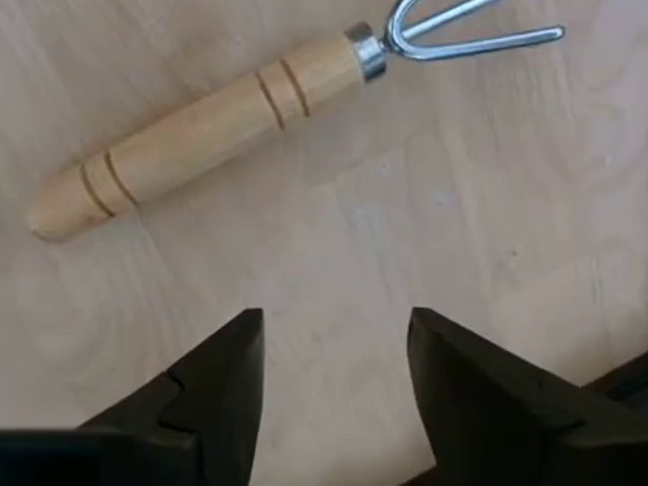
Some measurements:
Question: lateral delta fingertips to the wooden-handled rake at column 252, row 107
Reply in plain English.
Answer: Around 1.8 cm to the left.

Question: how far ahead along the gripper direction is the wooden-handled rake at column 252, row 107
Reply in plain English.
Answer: Still 2.8 cm.

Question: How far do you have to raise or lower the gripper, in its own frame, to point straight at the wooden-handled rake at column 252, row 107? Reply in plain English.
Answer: The wooden-handled rake at column 252, row 107 is 4.4 cm up.

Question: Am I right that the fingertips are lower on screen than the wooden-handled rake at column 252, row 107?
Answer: Yes.

